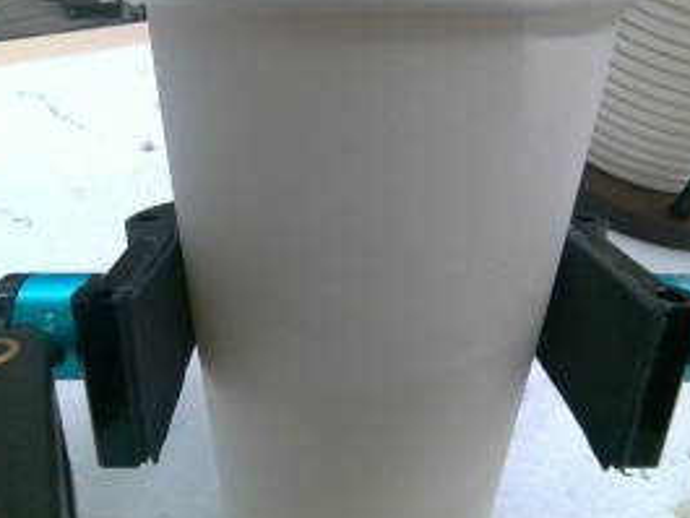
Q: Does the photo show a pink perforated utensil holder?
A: No
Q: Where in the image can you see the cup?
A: (371, 248)
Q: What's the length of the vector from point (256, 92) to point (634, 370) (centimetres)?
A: 5.9 cm
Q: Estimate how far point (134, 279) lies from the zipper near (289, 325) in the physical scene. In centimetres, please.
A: I don't see any zipper in this image.
